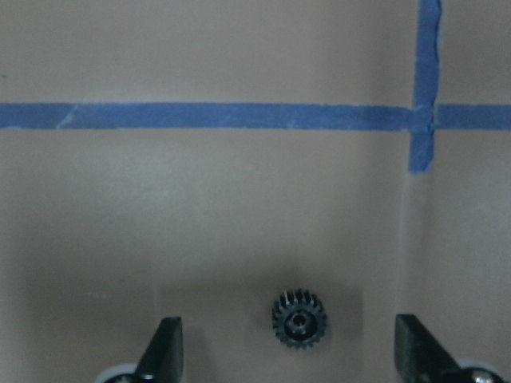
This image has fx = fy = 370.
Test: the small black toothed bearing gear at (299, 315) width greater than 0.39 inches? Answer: Yes
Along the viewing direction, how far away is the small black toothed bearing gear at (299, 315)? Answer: I'd say 5.9 inches.
